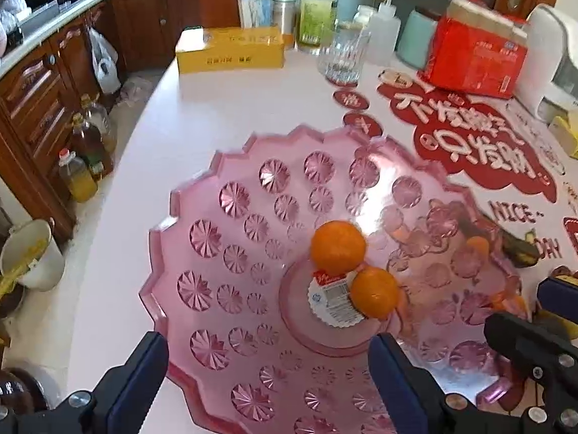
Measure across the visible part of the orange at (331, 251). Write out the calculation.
Real size ≈ 4.5 cm
Edge pixels: (314, 263), (360, 232)
Size in pixels = √((360 - 314)² + (263 - 232)²) = 55 px
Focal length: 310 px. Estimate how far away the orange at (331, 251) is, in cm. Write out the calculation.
Distance from the camera = focal length · real size / size in pixels = 310 · 4.5 / 55 = 25.4 cm
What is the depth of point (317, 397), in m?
0.19
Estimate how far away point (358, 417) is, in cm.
17.4
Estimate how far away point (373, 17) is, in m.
0.43
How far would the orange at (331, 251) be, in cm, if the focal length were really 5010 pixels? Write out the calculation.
Distance from the camera = focal length · real size / size in pixels = 5010 · 4.5 / 55 = 409.9 cm
